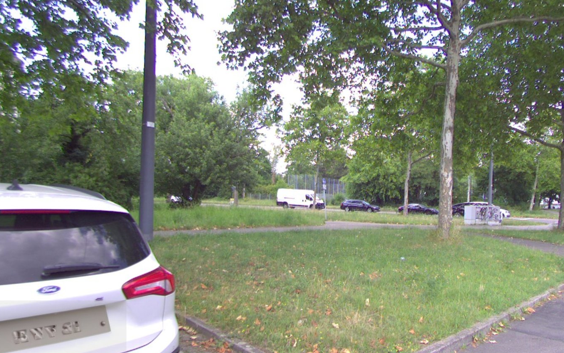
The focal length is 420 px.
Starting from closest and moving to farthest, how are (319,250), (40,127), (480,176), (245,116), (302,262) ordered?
1. (302,262)
2. (319,250)
3. (40,127)
4. (245,116)
5. (480,176)

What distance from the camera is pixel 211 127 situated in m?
25.5

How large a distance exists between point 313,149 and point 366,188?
2579 centimetres

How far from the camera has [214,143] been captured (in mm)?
24521

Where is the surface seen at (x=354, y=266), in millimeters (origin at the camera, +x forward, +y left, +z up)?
(7557, -1348, -1600)

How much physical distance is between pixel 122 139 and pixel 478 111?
1685 centimetres

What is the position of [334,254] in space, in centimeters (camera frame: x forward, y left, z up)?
(888, -113, -161)

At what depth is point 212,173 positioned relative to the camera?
24.1 meters

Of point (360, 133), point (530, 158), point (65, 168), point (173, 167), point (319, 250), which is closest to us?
point (319, 250)

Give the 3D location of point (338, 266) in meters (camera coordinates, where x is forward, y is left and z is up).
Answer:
(7.51, -1.03, -1.58)

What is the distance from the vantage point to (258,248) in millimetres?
9739

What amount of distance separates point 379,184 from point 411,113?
1768 inches

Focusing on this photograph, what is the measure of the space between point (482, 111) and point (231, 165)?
1710cm

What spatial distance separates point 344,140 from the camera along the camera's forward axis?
119 ft

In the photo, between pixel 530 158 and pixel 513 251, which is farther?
pixel 530 158

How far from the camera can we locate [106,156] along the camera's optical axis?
19753 millimetres

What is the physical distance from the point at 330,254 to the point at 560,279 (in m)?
4.32

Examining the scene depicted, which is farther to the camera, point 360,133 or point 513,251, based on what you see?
point 360,133

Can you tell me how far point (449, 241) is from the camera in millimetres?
11322

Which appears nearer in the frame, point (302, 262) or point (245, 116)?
point (302, 262)

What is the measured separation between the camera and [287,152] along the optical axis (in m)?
44.1

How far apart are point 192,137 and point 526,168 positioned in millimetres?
47589

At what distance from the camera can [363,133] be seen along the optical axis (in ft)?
116
